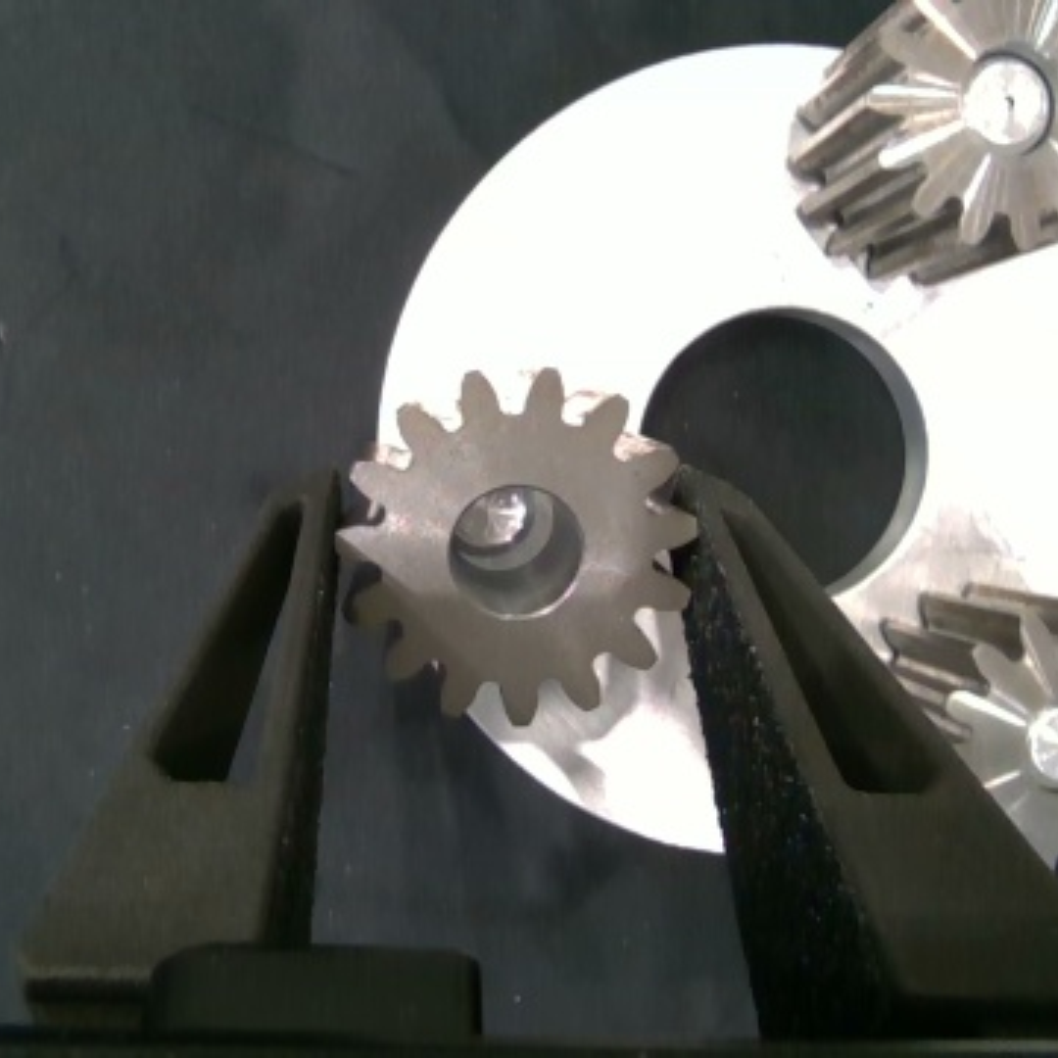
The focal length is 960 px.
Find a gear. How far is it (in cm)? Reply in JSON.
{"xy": [524, 530], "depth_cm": 12.3}
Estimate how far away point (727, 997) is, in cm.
17.9
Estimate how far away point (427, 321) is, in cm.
16.1
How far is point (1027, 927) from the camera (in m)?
0.067
